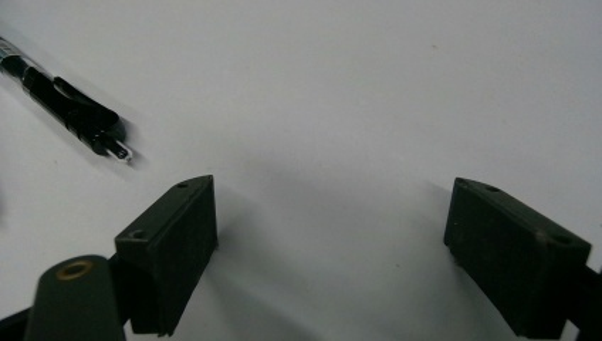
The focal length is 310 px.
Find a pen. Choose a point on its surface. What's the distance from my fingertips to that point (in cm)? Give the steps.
Where the fingertips would meet: at (324, 188), depth ≈ 11.2 cm
Pen: at (88, 120), depth ≈ 11.4 cm
Forward = object depth - fingertip depth = 11.4 - 11.2 = 0.2 cm
Right of the fingertips ≈ -8.8 cm
Down from the fingertips ≈ -2.5 cm
Total distance = √(forward² + right² + down²) = √(0.2² + (-8.8)² + (-2.5)²) = 9.2 cm
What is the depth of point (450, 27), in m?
0.15
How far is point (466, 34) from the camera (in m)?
0.15
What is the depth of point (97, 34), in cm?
15.4
